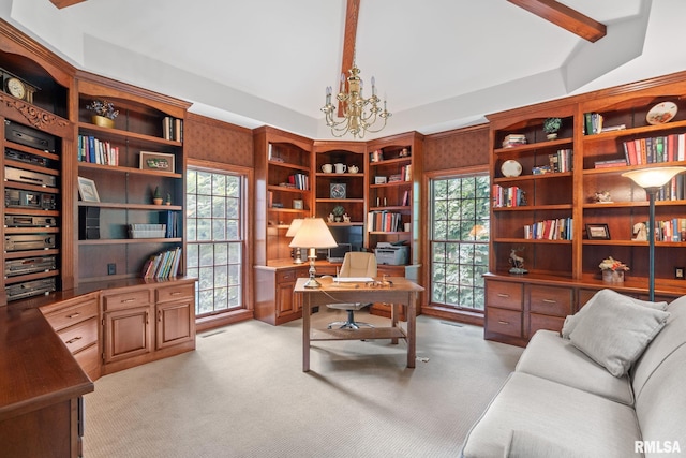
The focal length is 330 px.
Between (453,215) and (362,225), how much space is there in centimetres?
141

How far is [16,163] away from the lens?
2.45 meters

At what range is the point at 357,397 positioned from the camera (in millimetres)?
2602

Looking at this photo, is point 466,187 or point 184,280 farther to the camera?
point 466,187

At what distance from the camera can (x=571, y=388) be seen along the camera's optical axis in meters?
1.78

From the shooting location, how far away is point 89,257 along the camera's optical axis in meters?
3.30

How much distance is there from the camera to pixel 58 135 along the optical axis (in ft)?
9.19

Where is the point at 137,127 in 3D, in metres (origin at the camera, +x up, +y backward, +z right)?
(1.13, -3.66, -2.27)

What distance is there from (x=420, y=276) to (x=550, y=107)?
2.71 metres

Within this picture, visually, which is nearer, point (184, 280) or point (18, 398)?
point (18, 398)

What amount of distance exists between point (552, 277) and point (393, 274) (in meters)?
1.94

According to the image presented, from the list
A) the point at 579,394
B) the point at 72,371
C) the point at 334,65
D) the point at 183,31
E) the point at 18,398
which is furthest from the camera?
the point at 334,65

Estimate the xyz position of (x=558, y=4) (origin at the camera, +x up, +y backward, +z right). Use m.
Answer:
(1.85, -2.72, 1.78)

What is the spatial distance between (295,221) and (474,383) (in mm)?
2881

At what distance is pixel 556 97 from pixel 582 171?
2.78ft

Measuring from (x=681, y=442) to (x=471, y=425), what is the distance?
1365 millimetres

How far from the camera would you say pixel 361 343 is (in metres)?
3.79

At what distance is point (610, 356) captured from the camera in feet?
6.35

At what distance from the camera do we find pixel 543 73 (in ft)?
12.0

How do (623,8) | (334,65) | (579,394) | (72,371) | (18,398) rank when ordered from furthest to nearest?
(334,65) → (623,8) → (579,394) → (72,371) → (18,398)

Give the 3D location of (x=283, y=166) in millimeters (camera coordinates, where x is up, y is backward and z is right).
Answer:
(940, -5000, -900)

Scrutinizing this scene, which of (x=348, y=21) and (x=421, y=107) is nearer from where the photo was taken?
(x=348, y=21)

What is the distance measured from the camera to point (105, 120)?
325 centimetres
